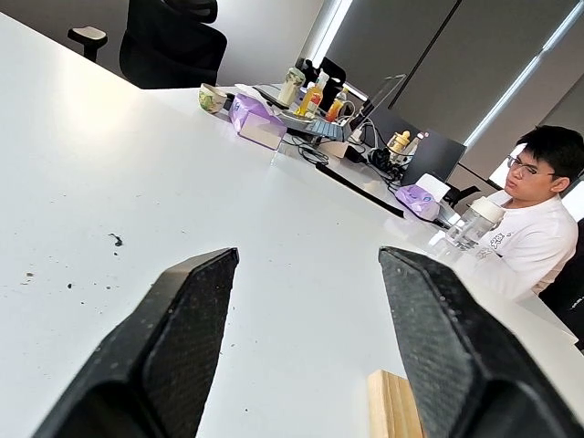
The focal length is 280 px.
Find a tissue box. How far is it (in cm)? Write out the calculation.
Location: (254, 120)
Edge pixels: (230, 108), (283, 135)
Size in pixels = √((283 - 230)² + (135 - 108)²) = 59 px
True size ≈ 13.0 cm
Depth = focal length · true size / size in pixels = 280 · 13.0 / 59 = 61.7 cm
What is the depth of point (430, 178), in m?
0.868
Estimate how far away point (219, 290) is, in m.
0.087
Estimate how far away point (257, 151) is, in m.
0.570
